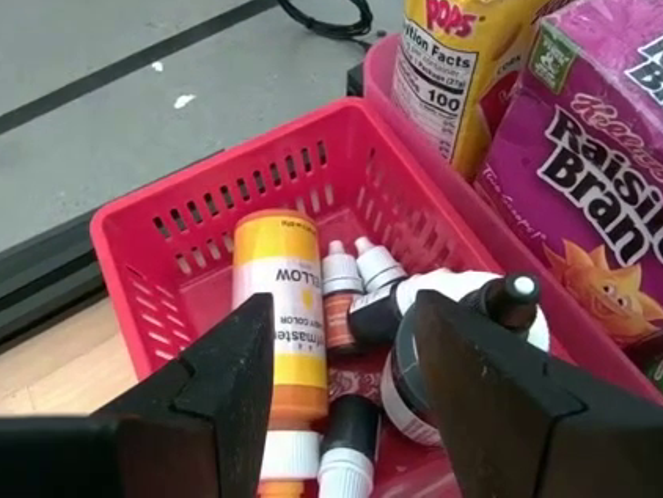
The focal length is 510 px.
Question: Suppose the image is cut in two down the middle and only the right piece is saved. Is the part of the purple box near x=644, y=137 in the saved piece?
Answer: Yes.

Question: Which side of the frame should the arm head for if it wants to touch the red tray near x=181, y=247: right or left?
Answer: Left.

